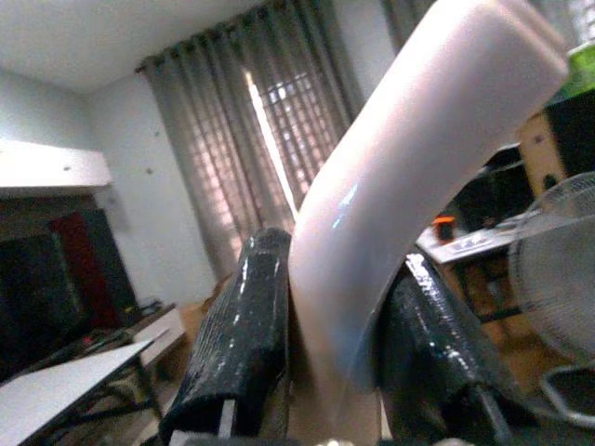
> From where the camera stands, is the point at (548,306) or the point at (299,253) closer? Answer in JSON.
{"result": "point at (299,253)"}
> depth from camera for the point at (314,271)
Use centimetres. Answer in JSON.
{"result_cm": 6.6}
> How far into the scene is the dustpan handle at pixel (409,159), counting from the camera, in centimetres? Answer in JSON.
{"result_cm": 6.1}
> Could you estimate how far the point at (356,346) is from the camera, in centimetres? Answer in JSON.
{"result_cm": 6.8}
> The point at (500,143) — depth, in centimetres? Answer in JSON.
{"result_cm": 6.4}
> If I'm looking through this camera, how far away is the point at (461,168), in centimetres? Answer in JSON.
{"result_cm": 6.3}
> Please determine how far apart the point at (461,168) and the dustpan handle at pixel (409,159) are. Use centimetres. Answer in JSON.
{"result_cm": 0.9}
